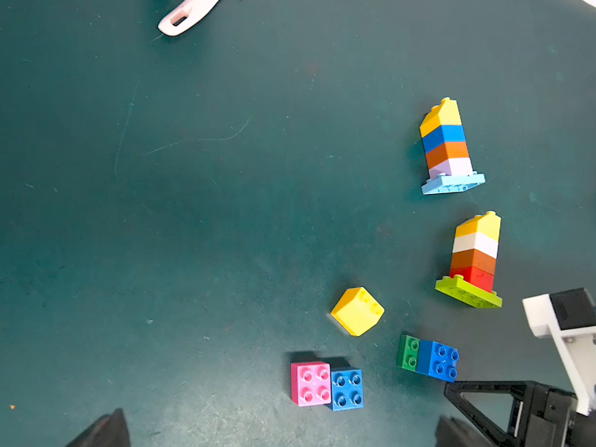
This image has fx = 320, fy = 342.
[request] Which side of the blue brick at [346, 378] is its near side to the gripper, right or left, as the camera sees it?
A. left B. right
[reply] A.
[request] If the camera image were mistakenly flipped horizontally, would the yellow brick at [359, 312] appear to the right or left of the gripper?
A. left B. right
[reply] A.
